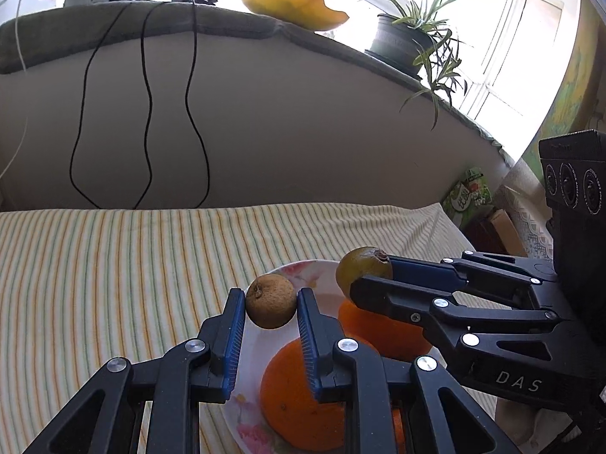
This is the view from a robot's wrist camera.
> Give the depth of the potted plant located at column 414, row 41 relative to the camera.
32.4 centimetres.
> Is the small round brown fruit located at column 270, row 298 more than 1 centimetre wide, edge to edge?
Yes.
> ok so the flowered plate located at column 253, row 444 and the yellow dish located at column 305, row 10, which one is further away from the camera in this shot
The yellow dish.
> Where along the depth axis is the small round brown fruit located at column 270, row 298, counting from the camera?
11.2 centimetres.
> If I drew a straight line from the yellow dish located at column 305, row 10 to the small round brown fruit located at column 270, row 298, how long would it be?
37.7 centimetres.
